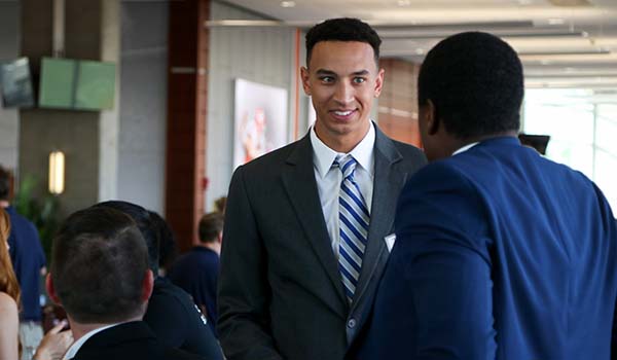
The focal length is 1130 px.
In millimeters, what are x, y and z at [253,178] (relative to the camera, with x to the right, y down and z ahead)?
(-116, -3, 2365)

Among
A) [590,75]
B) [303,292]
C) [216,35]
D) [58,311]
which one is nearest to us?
[303,292]

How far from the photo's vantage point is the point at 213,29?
16.0 meters

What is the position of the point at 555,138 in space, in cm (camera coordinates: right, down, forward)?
(197, -33, 895)

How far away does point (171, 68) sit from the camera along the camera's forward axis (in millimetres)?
15734

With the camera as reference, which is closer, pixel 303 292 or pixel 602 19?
pixel 303 292

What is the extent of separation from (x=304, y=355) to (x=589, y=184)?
75cm

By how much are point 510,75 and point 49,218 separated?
1193 cm

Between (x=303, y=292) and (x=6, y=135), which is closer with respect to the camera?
(x=303, y=292)

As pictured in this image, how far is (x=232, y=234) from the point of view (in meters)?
2.33

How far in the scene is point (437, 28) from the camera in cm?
1505

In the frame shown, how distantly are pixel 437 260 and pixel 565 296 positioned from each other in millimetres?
220

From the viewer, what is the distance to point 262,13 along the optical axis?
1742 centimetres

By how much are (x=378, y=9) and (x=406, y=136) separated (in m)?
7.19

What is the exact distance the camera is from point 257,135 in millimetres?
17109

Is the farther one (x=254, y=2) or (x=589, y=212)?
(x=254, y=2)

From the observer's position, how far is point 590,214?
1.66 metres

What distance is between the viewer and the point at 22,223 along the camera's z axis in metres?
7.11

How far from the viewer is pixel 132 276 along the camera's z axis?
192 centimetres

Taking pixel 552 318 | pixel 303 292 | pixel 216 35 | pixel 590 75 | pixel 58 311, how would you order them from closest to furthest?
pixel 552 318
pixel 303 292
pixel 58 311
pixel 590 75
pixel 216 35

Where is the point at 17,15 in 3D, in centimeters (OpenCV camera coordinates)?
(-454, -257, 1761)

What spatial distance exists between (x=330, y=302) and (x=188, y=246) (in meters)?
13.8

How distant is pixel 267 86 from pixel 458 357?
16.1 metres
